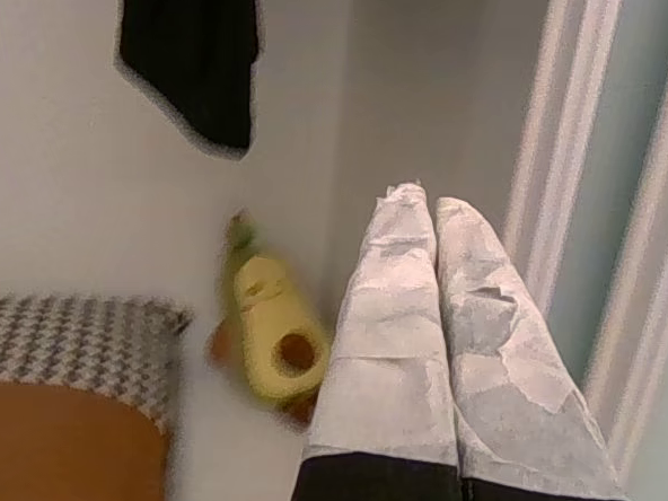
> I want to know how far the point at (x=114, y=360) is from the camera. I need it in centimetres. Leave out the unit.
75.1
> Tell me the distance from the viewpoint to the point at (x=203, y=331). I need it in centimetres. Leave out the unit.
89.2
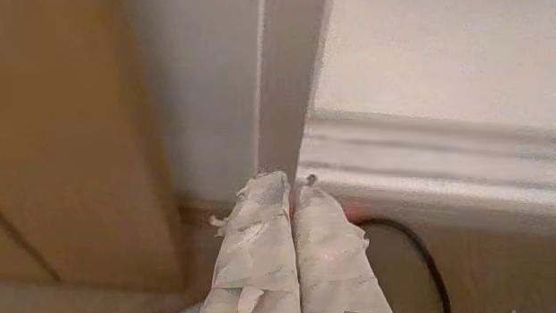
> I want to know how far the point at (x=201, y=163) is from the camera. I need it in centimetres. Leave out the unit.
65.1
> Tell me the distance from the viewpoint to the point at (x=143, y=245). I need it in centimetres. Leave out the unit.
56.3
